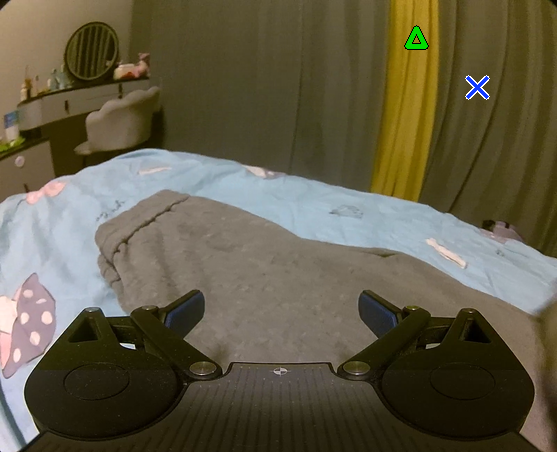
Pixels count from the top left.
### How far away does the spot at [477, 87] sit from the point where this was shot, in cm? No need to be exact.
~80 cm

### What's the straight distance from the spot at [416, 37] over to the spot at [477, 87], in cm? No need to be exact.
~36 cm

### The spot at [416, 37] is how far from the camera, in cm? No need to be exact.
~78 cm

